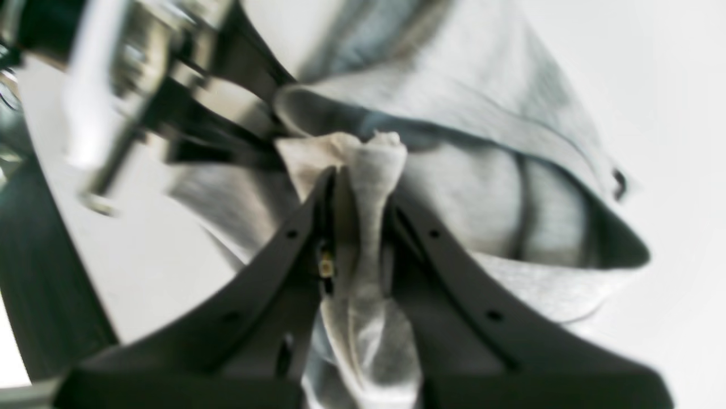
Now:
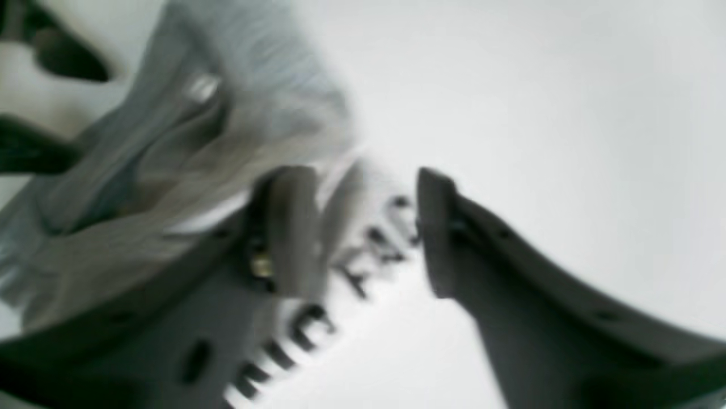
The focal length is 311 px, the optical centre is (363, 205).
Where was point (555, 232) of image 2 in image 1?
[684, 204]
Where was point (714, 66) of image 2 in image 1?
out of view
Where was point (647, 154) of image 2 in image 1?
out of view
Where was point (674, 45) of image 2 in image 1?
out of view
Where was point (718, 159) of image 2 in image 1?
out of view
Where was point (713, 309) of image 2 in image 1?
out of view
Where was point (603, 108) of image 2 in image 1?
out of view
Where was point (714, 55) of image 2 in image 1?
out of view
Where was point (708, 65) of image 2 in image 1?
out of view
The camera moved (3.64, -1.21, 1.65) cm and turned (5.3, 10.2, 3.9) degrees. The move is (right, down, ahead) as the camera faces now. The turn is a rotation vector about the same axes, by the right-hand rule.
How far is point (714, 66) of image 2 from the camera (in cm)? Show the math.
Same point in image 1: out of view, so can't triangulate
Depth ≈ 25.3 cm
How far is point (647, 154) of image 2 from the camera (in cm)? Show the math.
Same point in image 1: out of view, so can't triangulate
Depth ≈ 23.1 cm
